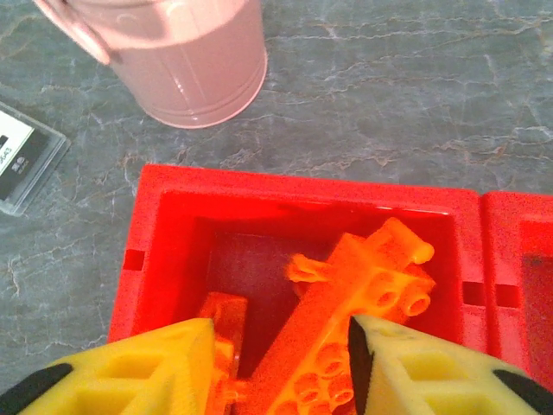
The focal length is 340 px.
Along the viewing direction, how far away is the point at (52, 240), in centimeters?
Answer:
Around 19.9 cm.
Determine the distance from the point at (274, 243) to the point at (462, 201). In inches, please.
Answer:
That's roughly 3.9 in.
